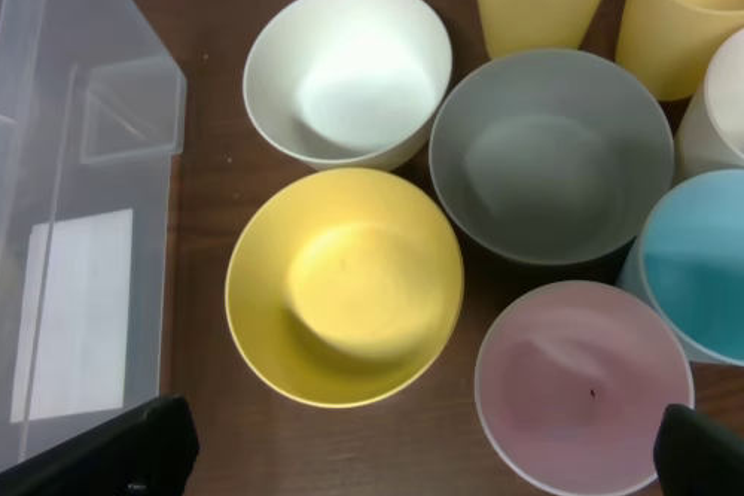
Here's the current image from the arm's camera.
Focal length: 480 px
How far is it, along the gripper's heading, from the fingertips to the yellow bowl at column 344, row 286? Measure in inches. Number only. 6.9
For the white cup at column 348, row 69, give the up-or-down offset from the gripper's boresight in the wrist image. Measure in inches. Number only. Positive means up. 2.2
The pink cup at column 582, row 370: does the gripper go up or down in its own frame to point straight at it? down
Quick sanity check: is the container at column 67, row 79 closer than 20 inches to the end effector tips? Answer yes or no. yes
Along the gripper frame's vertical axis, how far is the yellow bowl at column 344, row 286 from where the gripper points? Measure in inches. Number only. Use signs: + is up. -2.2
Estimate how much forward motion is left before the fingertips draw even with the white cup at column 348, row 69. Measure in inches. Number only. 10.6
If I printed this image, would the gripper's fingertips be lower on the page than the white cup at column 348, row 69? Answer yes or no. yes
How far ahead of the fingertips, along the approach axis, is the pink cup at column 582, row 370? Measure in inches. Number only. 5.2
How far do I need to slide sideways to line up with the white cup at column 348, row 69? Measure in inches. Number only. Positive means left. 1.9
